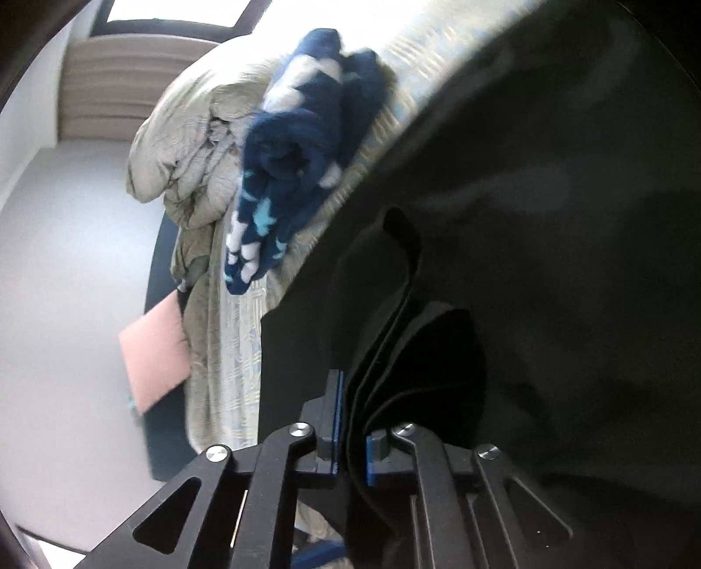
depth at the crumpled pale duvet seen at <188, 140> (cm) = 49.9
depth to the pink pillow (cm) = 86.4
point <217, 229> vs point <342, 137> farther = point <217, 229>
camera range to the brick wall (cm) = no brick wall visible
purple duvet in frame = no
